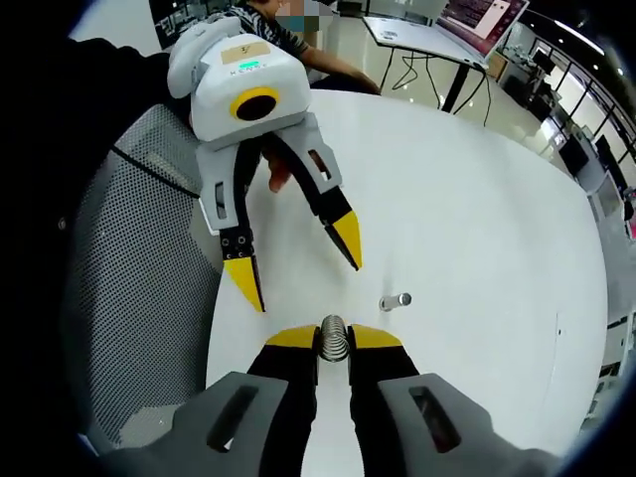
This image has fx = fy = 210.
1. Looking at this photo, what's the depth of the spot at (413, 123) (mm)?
Roughly 340 mm
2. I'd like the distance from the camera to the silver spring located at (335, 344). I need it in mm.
Roughly 104 mm
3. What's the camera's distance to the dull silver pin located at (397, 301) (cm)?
Roughly 16.7 cm
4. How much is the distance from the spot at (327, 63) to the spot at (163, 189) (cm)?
Roughly 66.9 cm
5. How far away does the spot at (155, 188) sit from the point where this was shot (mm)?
Roughly 160 mm
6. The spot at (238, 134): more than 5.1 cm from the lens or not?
Yep
